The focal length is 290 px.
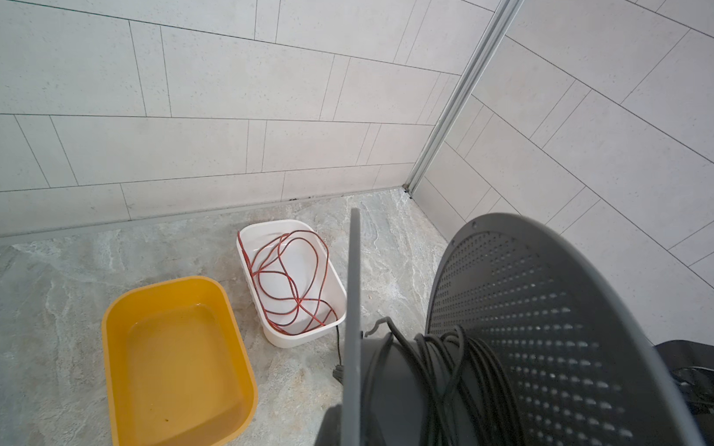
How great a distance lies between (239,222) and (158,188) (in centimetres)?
16.5

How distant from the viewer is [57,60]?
39.8 cm

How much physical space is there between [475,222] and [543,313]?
0.186ft

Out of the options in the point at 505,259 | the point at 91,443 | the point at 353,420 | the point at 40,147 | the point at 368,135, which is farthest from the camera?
the point at 368,135

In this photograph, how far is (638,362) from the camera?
0.066 metres

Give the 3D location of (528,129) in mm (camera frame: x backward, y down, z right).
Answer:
(-741, -202, 406)

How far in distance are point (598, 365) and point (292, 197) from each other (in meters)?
0.770

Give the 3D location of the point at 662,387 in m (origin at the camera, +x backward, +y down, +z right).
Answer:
(-0.062, 0.033, 0.065)

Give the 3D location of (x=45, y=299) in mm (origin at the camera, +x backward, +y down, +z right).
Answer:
(-423, 110, -487)

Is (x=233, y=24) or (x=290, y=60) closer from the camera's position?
(x=233, y=24)

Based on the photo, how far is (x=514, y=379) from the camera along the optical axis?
103mm

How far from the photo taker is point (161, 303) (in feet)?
1.484

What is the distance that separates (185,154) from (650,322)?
977mm

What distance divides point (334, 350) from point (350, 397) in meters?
0.498

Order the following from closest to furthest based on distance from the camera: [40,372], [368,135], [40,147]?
[40,372] < [40,147] < [368,135]

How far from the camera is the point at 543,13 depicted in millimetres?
699

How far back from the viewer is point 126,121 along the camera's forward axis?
19.06 inches

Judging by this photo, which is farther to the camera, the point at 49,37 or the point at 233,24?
the point at 233,24

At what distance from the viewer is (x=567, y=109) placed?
0.680 m

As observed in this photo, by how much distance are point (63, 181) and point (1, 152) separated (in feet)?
0.253

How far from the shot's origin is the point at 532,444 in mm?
89

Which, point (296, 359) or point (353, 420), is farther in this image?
point (296, 359)

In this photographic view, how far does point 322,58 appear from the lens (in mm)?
597
